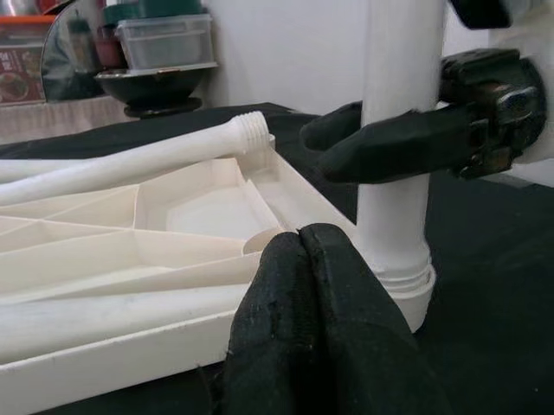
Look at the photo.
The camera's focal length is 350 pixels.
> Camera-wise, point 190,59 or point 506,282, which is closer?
Point 506,282.
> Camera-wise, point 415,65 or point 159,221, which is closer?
Point 415,65.
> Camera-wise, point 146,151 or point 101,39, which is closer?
Point 146,151.
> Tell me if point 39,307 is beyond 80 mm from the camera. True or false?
True.
